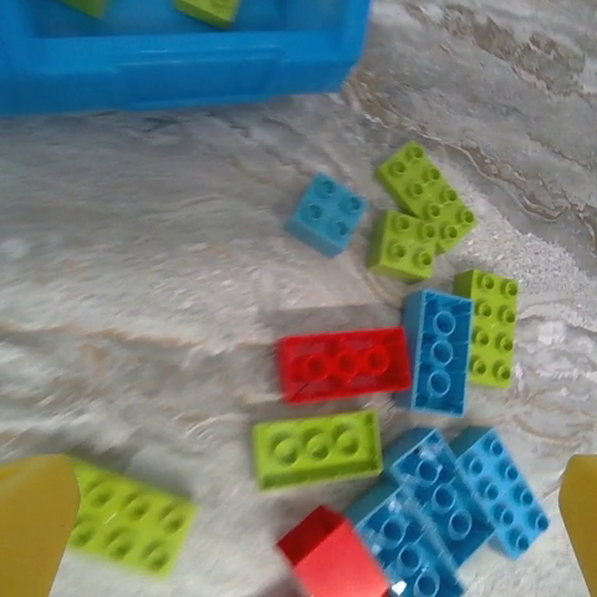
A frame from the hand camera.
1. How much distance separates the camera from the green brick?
243 mm
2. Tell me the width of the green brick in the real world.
31 mm
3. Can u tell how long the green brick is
66 mm
